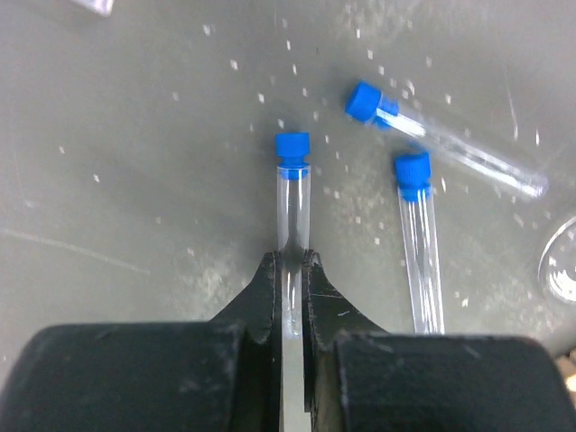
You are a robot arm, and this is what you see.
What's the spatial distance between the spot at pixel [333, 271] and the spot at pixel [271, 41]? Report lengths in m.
0.095 m

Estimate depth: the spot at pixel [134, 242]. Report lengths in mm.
151 mm

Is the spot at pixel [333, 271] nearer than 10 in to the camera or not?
Yes

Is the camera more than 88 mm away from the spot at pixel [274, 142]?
Yes

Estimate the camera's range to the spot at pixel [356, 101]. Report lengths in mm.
124 mm

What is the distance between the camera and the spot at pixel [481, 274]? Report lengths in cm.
15.4 cm

